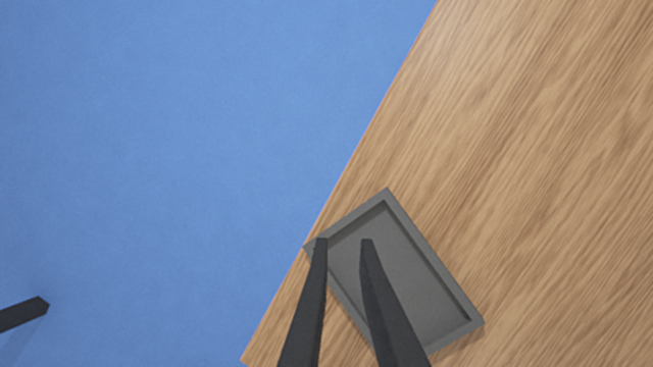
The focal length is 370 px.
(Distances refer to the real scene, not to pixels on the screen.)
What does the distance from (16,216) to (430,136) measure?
169.5 centimetres

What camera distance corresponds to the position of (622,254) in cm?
23.1

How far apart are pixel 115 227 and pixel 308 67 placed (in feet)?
2.857

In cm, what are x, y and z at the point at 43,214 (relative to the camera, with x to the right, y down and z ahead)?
(-104.4, 11.5, 137.2)

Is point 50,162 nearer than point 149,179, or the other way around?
point 149,179

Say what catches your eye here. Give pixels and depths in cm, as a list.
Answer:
- tray (405, 269): 25.9 cm

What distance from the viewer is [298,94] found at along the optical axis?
3.673ft

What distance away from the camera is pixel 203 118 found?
47.11 inches

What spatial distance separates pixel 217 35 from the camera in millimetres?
1164

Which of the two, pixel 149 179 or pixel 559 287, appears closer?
pixel 559 287

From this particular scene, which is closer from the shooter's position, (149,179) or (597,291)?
(597,291)

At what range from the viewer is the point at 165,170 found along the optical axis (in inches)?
48.90

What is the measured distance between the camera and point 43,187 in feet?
4.471

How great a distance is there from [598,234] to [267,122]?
100.4cm

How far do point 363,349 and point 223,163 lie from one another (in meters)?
1.002

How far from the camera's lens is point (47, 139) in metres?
1.343

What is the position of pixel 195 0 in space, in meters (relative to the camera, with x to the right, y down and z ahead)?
(-0.413, -0.577, 1.173)

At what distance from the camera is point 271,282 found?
3.887ft
